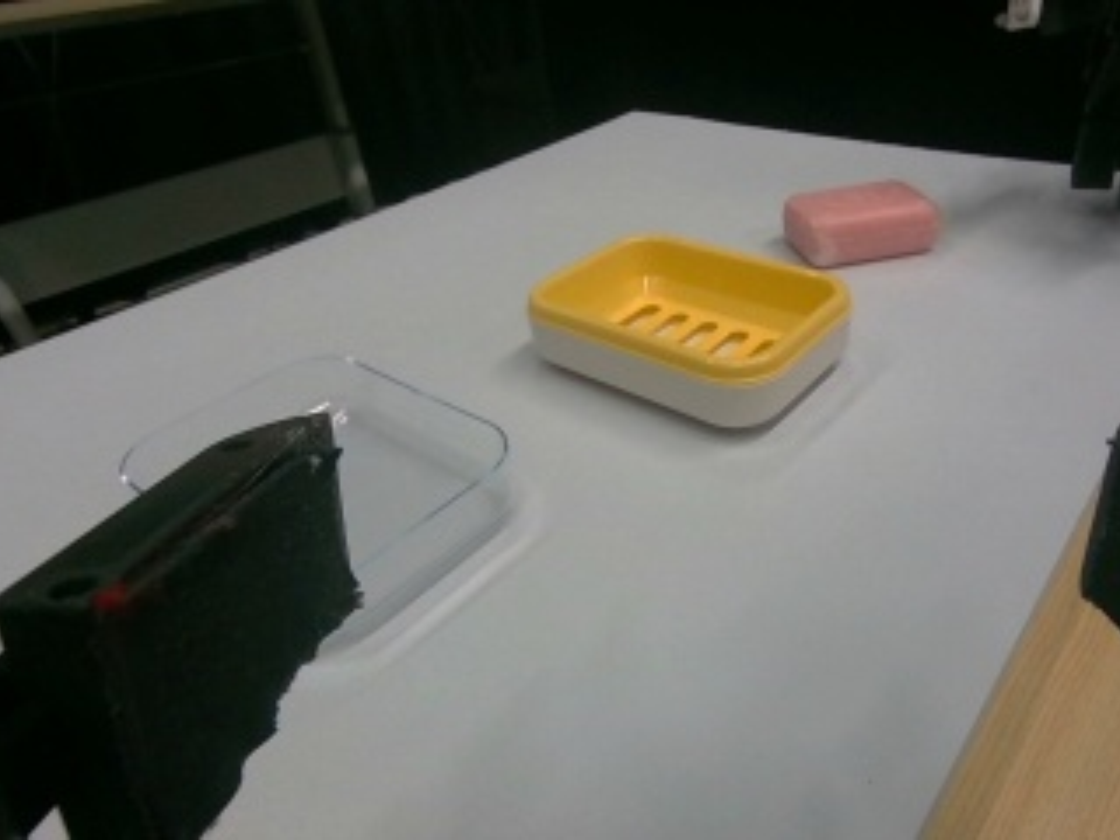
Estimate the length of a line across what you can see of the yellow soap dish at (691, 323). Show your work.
Actual size ~ 14.0 cm
Opposite edges: (534, 290), (836, 366)
Size in pixels = sqrt((836 - 534)**2 + (366 - 290)**2) = 311 px
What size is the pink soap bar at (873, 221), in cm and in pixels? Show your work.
Actual size ~ 8.6 cm
Opposite edges: (784, 235), (940, 211)
Size in pixels = sqrt((940 - 784)**2 + (235 - 211)**2) = 158 px
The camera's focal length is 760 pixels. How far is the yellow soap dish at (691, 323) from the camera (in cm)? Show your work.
Depth = focal length * actual size / size in pixels = 760 * 14.0 / 311 = 34.2 cm
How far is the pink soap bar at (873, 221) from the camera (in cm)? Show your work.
Depth = focal length * actual size / size in pixels = 760 * 8.6 / 158 = 41.4 cm
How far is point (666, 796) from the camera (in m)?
0.191
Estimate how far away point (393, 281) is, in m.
0.465
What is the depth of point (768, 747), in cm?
19.9
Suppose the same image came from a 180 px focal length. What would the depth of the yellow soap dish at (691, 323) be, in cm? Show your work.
Depth = focal length * actual size / size in pixels = 180 * 14.0 / 311 = 8.1 cm
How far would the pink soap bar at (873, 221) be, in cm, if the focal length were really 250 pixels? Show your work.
Depth = focal length * actual size / size in pixels = 250 * 8.6 / 158 = 13.6 cm
